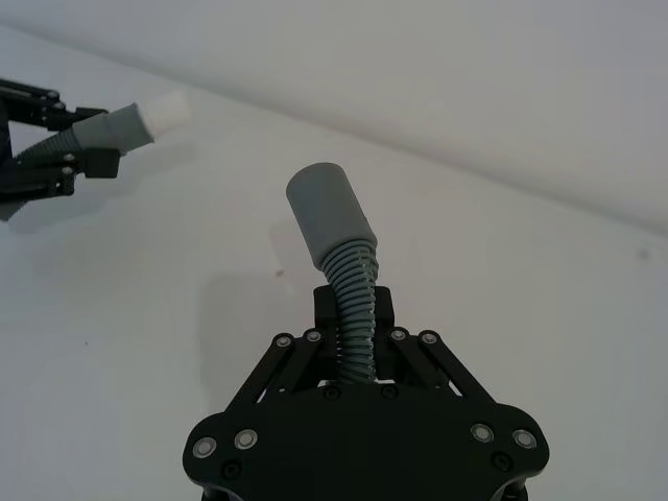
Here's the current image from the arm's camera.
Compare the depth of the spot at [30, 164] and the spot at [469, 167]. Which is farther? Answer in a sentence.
From the camera's viewpoint, the farther of the spot at [30, 164] and the spot at [469, 167] is the spot at [469, 167].
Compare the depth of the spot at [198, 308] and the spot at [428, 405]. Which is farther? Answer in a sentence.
From the camera's viewpoint, the farther of the spot at [198, 308] and the spot at [428, 405] is the spot at [198, 308].
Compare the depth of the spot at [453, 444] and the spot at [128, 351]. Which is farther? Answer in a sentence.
From the camera's viewpoint, the farther of the spot at [453, 444] and the spot at [128, 351] is the spot at [128, 351].
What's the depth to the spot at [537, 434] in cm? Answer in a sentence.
The spot at [537, 434] has a depth from the camera of 10.6 centimetres.
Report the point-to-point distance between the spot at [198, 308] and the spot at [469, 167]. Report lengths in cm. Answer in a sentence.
A straight line from the spot at [198, 308] to the spot at [469, 167] would be 27.5 centimetres long.
